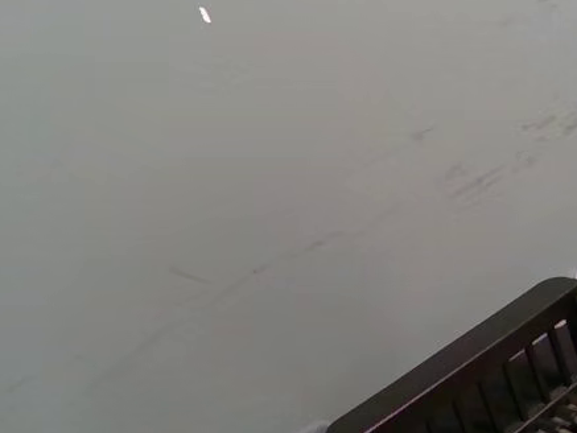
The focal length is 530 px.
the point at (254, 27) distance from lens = 38.0 centimeters
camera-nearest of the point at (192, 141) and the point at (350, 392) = the point at (192, 141)
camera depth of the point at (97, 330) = 41.6 centimeters
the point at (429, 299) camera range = 48.9 centimeters
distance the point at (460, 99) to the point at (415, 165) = 7.0 centimeters
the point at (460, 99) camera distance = 45.1 centimeters
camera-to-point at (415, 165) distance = 45.3 centimeters
